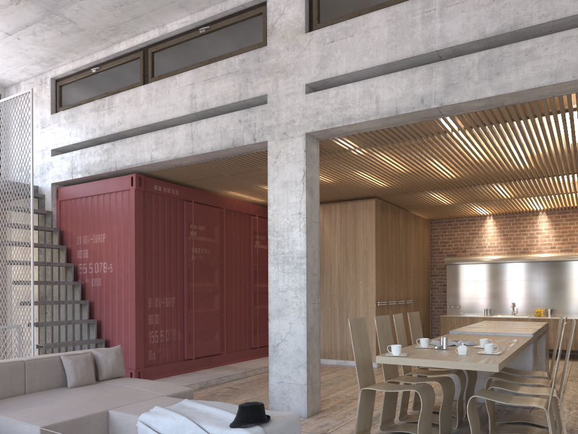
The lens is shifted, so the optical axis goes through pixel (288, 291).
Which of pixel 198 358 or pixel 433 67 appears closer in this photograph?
pixel 433 67

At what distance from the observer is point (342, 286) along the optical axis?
31.9 feet

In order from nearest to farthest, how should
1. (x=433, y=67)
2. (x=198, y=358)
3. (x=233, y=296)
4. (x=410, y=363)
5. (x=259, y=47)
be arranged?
(x=410, y=363)
(x=433, y=67)
(x=259, y=47)
(x=198, y=358)
(x=233, y=296)

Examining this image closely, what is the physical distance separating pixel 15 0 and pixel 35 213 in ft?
10.2

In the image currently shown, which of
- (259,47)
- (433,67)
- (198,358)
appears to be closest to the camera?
(433,67)

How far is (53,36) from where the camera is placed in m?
7.11

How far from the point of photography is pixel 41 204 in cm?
833

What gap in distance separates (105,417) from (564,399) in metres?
5.74

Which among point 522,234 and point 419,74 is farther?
point 522,234

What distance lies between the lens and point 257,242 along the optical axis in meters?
9.77

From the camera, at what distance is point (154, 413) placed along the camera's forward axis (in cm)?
399

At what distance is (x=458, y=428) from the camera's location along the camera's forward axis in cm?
521

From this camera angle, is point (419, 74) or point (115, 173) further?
point (115, 173)

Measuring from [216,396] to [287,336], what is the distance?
1.72 meters

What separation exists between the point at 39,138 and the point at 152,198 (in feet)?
8.24

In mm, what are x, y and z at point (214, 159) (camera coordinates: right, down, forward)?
(-1014, -1802, 6765)

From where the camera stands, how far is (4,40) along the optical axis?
721 centimetres

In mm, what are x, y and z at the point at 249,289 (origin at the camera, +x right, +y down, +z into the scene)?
(-784, -52, 9757)

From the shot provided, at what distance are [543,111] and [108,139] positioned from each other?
6.03 meters

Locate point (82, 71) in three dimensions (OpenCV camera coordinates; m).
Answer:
(-3.30, -3.51, 7.90)

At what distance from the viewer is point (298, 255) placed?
5707mm

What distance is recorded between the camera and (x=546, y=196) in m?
9.55

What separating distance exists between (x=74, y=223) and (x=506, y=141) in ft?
21.4
